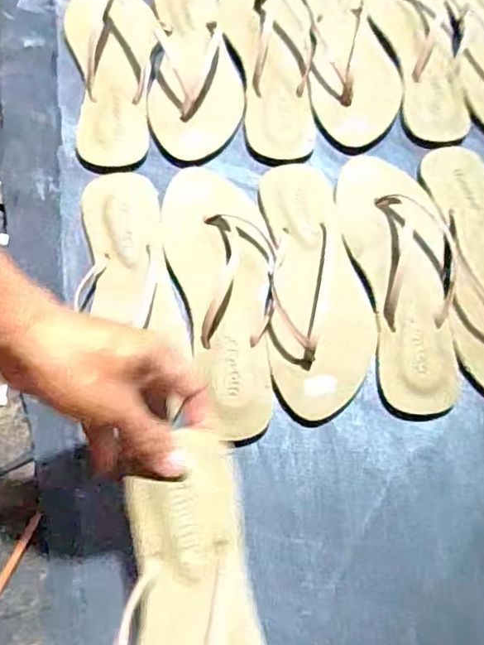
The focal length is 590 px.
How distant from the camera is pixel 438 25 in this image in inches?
24.98

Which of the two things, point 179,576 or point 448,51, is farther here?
point 448,51

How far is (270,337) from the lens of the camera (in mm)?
500

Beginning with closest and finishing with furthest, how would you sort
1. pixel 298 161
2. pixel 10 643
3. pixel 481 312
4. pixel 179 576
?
1. pixel 179 576
2. pixel 10 643
3. pixel 481 312
4. pixel 298 161

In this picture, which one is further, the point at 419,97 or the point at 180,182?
the point at 419,97

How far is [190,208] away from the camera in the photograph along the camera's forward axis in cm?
53.8

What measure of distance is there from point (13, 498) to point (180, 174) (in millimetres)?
316

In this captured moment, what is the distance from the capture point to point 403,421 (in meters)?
0.49

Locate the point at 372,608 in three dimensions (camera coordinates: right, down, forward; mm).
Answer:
(99, 217, 443)

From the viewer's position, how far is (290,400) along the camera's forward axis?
0.48 metres

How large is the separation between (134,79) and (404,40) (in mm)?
282

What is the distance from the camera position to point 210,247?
1.711 feet

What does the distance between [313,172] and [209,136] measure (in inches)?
4.14

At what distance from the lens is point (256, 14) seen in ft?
2.06

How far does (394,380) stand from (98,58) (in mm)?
428

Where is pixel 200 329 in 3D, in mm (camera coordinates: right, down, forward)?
(-35, 6, 496)

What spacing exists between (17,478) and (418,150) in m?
0.47

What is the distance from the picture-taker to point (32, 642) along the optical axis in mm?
430

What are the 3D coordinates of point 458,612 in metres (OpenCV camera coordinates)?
(0.166, 0.221, 0.446)

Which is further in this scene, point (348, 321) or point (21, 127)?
point (21, 127)

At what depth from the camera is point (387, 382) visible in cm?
49.6

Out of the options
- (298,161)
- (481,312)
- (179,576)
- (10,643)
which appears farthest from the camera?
(298,161)

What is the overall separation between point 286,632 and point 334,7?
1.982ft
